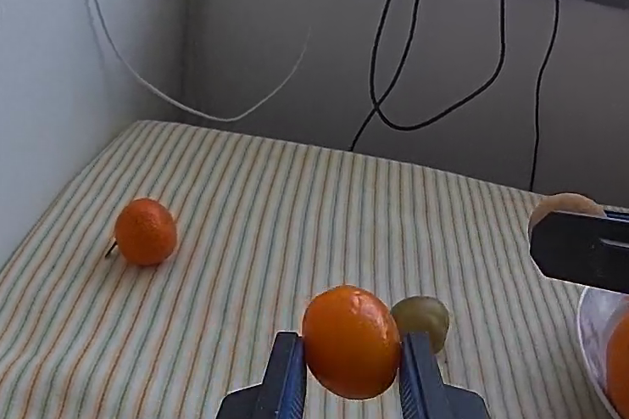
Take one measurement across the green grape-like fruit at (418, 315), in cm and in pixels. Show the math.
True size ≈ 3.1 cm
Edge pixels: (398, 302), (448, 334)
Size in pixels = √((448 - 398)² + (334 - 302)²) = 59 px
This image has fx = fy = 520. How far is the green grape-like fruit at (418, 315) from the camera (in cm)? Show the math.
Depth = focal length · true size / size in pixels = 520 · 3.1 / 59 = 27.3 cm
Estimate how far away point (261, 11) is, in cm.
48.7
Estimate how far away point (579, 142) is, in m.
0.547
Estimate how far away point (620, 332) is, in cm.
21.4
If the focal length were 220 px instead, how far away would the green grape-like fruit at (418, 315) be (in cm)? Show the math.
Depth = focal length · true size / size in pixels = 220 · 3.1 / 59 = 11.6 cm
